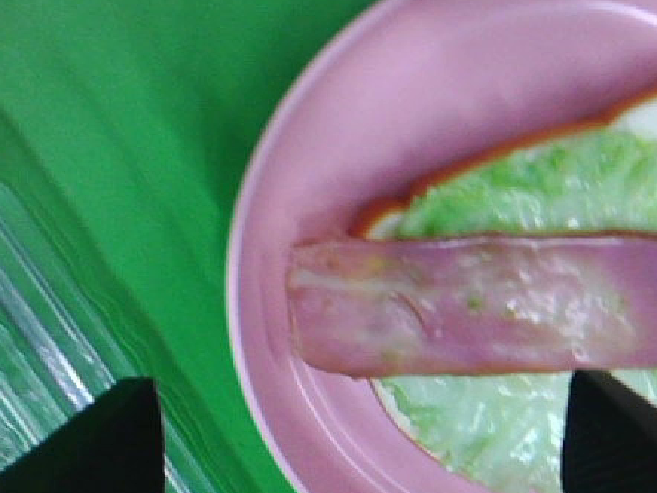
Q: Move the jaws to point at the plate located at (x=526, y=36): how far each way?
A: Approximately 53 millimeters right and 49 millimeters up.
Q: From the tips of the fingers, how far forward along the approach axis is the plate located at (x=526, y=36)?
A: Something like 129 millimeters.
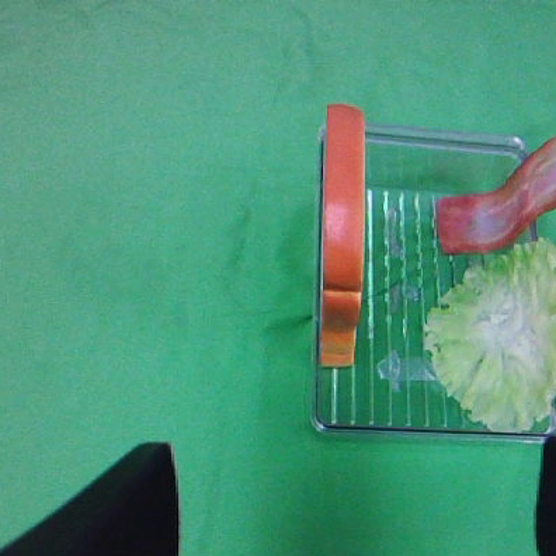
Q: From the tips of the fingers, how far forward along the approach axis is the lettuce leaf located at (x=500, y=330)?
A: Something like 291 millimeters.
